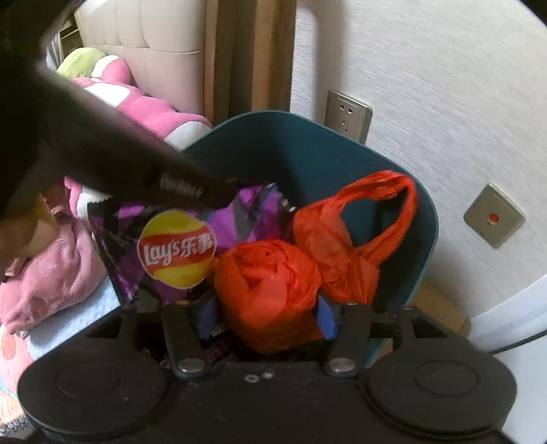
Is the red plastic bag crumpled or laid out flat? The red plastic bag is crumpled up.
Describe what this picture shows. A black gripper is at a dark teal bin holding a crumpled red plastic bag and a purple snack wrapper, with a pale wall on one side and a pink and white plush toy and soft fabrics on the other.
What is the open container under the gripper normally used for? Holding trash.
what is distance of the crumpled red plastic bag at (270,290) to the camera
[mm] Leave out the unit. 118
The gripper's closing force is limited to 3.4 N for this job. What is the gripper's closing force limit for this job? The closing force limit is 3.4 N.
Please work out how wide the crumpled red plastic bag at (270,290) is. [mm] Leave out the unit. 51
Work out how far the dark teal bin at (274,137) is from the camera's viewpoint. [mm] Leave out the unit. 265
